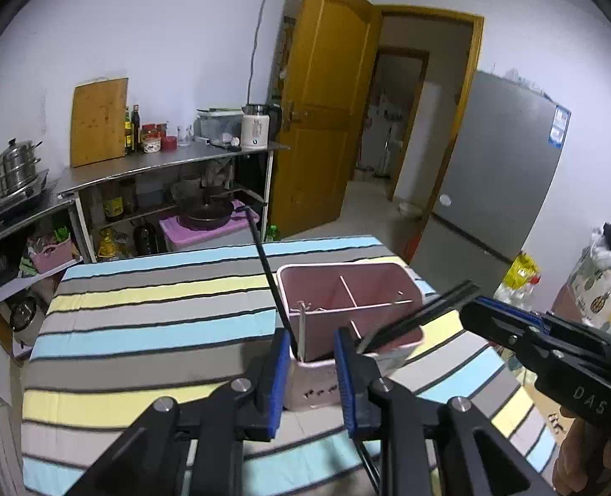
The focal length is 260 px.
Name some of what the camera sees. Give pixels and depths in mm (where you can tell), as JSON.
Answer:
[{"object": "wooden door", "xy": [322, 106], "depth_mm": 1536}, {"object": "grey fridge", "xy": [502, 169], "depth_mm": 837}, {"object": "thin black stick", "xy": [268, 269]}, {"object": "striped tablecloth", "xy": [145, 316], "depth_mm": 325}, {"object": "pink utensil holder", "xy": [356, 316], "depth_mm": 251}]

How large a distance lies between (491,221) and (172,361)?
4.042 feet

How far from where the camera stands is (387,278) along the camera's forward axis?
0.962ft

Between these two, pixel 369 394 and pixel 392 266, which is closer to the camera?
pixel 369 394

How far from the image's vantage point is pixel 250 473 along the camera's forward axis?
0.592 feet

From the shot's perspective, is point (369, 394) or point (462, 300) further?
point (462, 300)

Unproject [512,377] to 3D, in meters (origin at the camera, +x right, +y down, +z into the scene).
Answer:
(0.359, 0.215, 0.294)

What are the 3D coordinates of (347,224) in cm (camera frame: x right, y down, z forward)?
(37.7, -21.5, 231.8)

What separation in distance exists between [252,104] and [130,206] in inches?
32.97

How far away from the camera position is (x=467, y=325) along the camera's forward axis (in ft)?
0.420

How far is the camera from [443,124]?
7.619ft

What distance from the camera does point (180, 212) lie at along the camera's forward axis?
1311mm

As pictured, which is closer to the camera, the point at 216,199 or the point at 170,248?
the point at 170,248

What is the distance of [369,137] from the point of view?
11.662 feet

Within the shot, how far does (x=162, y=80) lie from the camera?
1044 millimetres

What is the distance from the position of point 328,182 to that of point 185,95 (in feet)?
4.097

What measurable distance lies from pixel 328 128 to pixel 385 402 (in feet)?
6.066

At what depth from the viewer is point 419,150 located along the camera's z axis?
2671 millimetres
